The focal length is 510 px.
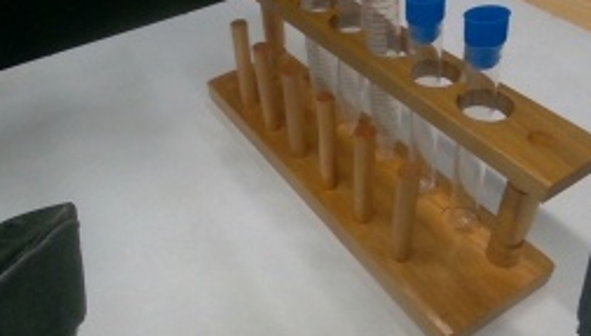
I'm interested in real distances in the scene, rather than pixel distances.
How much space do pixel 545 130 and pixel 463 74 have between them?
1.83 inches

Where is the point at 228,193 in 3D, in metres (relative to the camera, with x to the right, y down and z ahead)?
(-0.040, 0.016, 0.305)

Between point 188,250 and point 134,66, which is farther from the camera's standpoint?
point 134,66

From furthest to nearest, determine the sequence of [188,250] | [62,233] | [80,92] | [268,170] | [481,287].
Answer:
1. [80,92]
2. [268,170]
3. [188,250]
4. [481,287]
5. [62,233]

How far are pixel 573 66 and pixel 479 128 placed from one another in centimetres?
22.2

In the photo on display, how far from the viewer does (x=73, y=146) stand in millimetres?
348

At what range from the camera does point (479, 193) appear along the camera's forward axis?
0.244m

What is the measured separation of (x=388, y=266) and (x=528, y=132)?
87mm

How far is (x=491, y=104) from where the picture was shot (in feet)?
0.711

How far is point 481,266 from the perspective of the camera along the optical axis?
23.8 cm

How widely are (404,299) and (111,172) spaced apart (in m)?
0.202

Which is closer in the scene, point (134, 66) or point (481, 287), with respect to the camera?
point (481, 287)

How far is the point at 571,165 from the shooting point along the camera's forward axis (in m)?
0.184

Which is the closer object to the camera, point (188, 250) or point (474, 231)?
point (474, 231)

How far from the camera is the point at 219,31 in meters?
0.452

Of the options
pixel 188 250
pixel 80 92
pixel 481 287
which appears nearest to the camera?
pixel 481 287

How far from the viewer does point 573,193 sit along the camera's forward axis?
28.8 centimetres

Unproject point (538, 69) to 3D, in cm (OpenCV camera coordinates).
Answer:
(17.5, -7.1, 37.7)

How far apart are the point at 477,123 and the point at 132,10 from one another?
3.005ft

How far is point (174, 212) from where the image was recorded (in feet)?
0.971

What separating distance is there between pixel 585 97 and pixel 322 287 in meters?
0.231

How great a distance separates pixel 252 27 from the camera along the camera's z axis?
0.456m

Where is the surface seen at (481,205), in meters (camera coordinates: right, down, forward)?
(0.094, 0.019, 0.259)
